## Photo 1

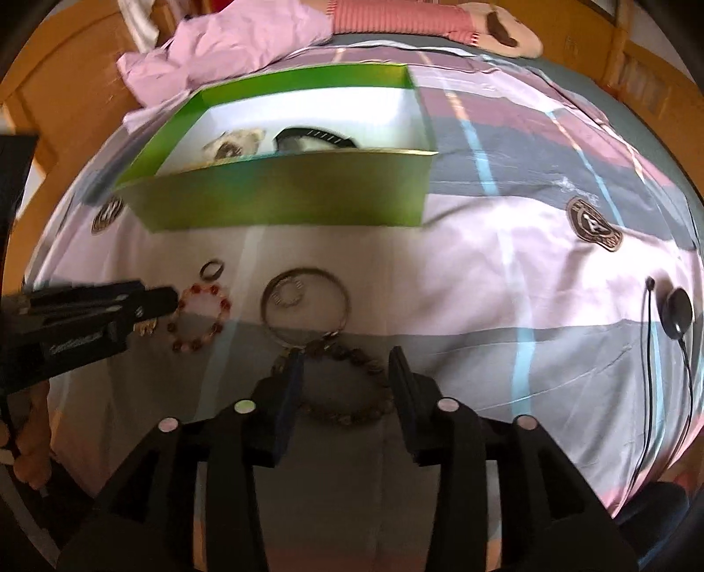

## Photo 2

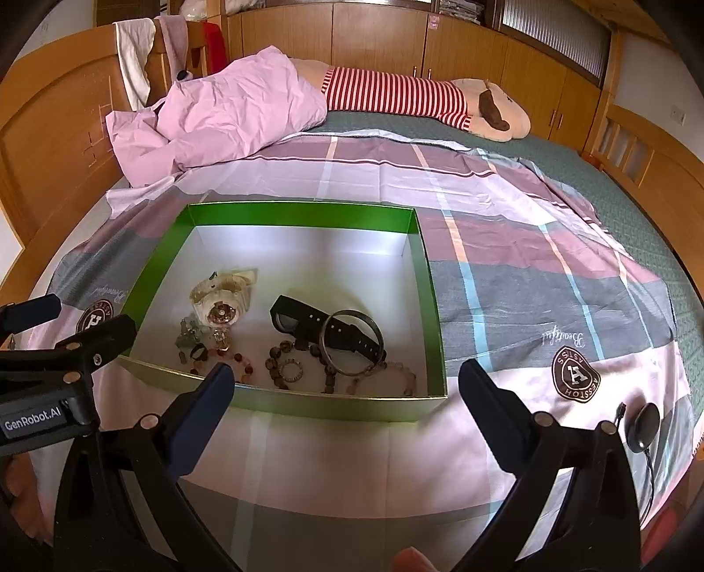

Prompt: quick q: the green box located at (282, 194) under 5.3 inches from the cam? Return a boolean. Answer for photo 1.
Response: False

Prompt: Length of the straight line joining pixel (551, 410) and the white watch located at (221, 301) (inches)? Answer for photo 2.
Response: Close to 13.9 inches.

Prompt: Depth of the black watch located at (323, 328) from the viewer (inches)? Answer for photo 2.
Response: Approximately 8.7 inches.

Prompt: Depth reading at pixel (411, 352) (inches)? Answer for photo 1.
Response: Its depth is about 6.4 inches.

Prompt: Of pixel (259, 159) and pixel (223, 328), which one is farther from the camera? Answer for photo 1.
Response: Pixel (223, 328), I'd say.

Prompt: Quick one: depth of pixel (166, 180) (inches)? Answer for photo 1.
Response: The depth is 6.5 inches.

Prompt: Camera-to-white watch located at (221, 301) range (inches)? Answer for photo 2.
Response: Roughly 9.3 inches.

